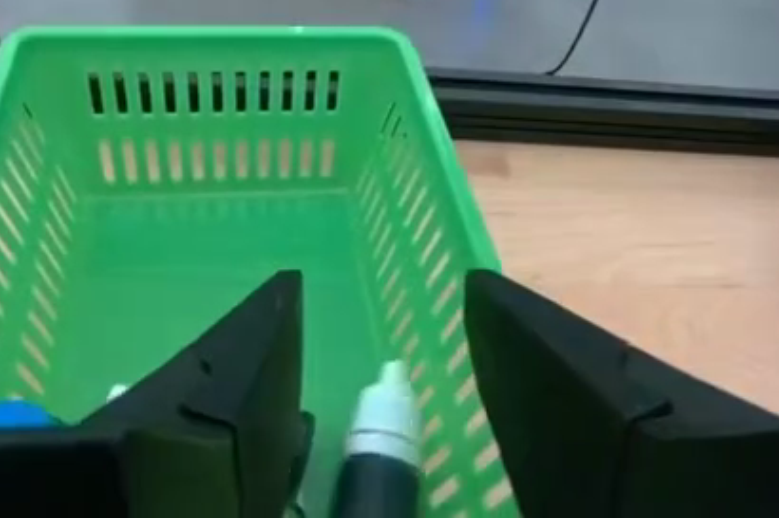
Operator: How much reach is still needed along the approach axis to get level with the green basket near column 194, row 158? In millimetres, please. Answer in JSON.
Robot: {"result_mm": 93}
